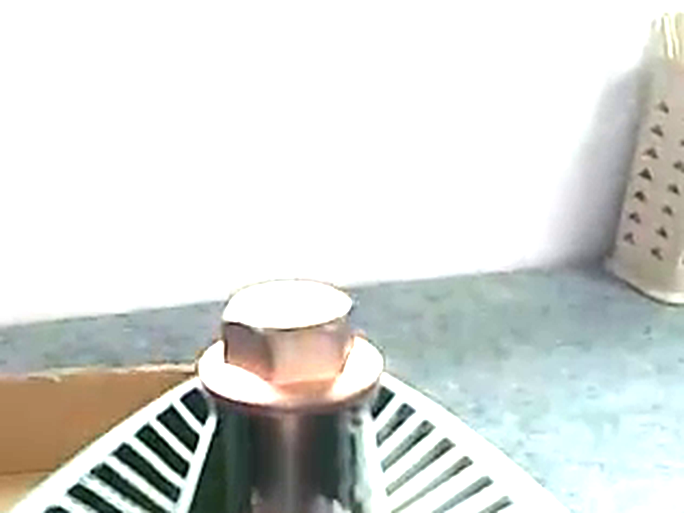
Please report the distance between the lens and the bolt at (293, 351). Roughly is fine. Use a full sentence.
The camera is separated from the bolt at (293, 351) by 113 millimetres.

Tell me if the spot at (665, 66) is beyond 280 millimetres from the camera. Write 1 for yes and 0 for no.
1

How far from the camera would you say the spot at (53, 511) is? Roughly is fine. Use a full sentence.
Looking through the camera, the spot at (53, 511) is about 100 millimetres away.

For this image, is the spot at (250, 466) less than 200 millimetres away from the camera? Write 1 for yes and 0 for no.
1

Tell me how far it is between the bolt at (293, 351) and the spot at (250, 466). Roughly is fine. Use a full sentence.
The distance separating the bolt at (293, 351) and the spot at (250, 466) is roughly 16 millimetres.

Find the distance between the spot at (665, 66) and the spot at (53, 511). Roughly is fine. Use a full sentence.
The 3D distance between the spot at (665, 66) and the spot at (53, 511) comes to 563 millimetres.

